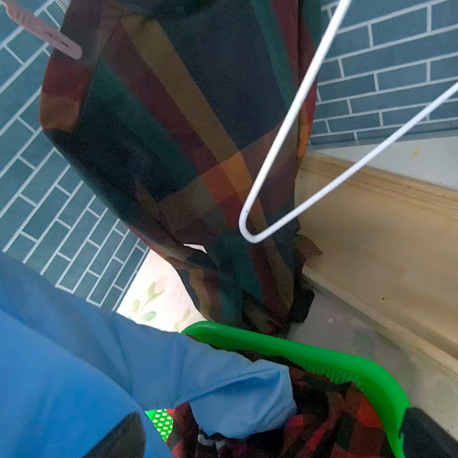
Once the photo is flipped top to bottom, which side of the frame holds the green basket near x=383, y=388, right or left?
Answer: right
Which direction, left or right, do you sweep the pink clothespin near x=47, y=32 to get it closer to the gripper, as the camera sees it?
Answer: right
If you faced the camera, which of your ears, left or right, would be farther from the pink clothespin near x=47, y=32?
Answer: left
